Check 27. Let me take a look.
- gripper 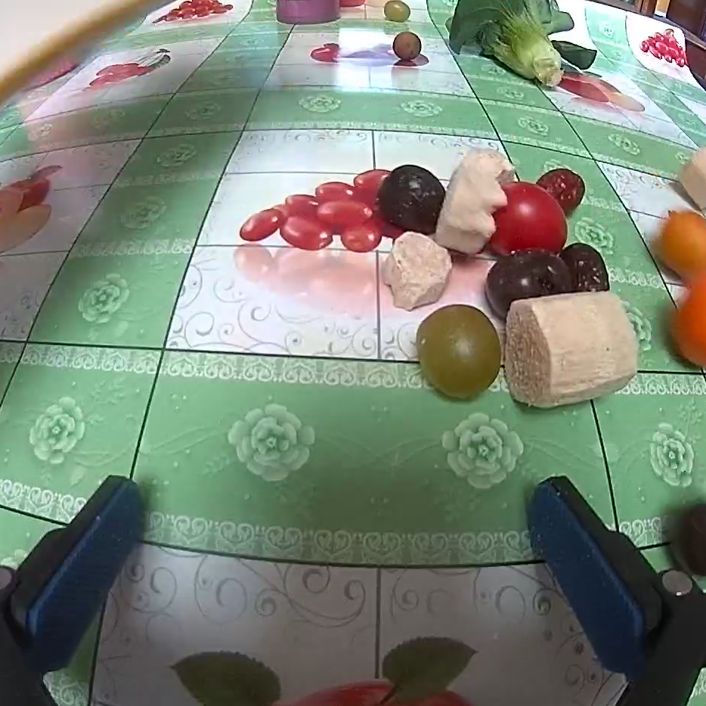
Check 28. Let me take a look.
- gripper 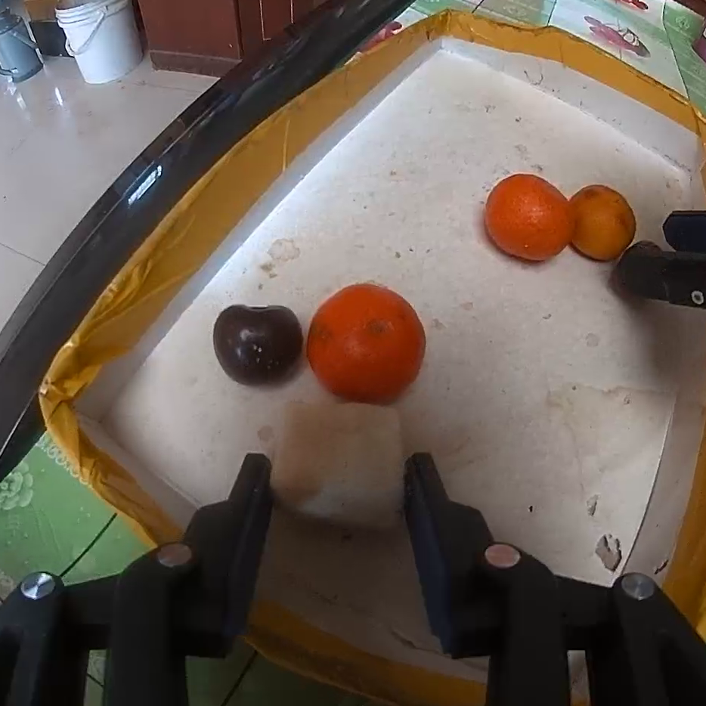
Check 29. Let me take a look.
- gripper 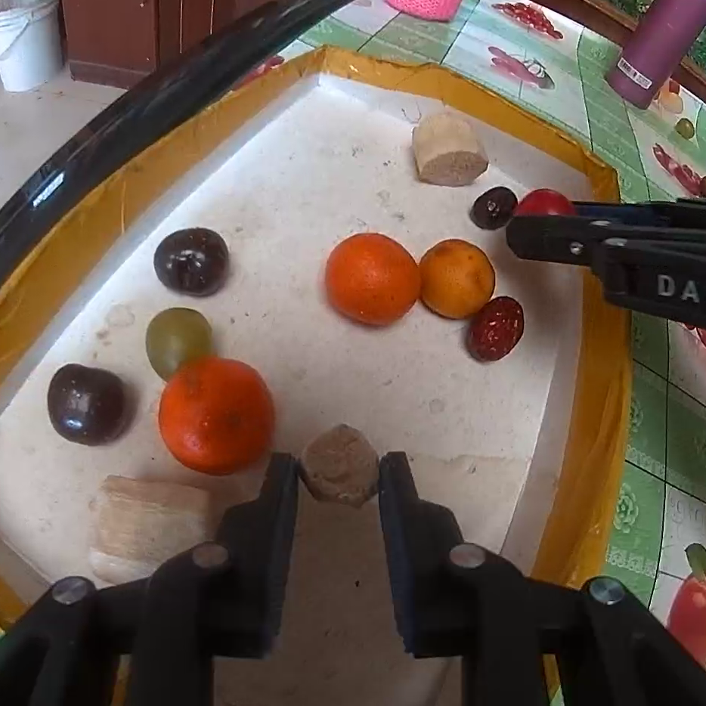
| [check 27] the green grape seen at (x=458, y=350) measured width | 23 millimeters |
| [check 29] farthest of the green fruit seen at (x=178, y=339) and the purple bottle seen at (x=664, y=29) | The purple bottle |
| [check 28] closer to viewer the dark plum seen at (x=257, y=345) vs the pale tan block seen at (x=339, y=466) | The pale tan block |
